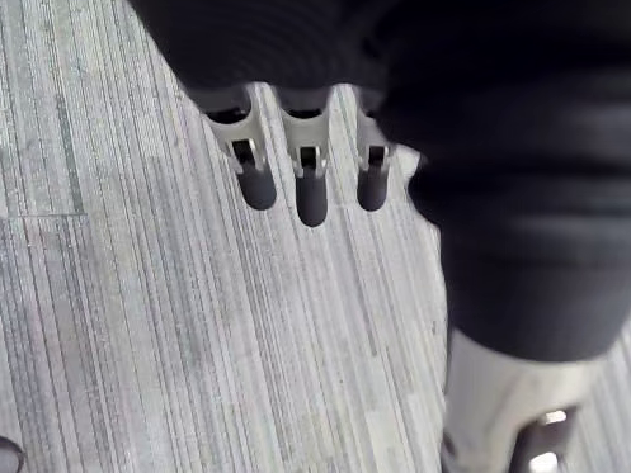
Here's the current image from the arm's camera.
measured distance the surface at x=411, y=387 to the cover at pixel x=536, y=146	78.7 centimetres.
farther target (the surface at x=46, y=325, the cover at pixel x=536, y=146)	The surface at x=46, y=325.
more distant of the surface at x=111, y=425 / the surface at x=411, y=387	The surface at x=411, y=387.
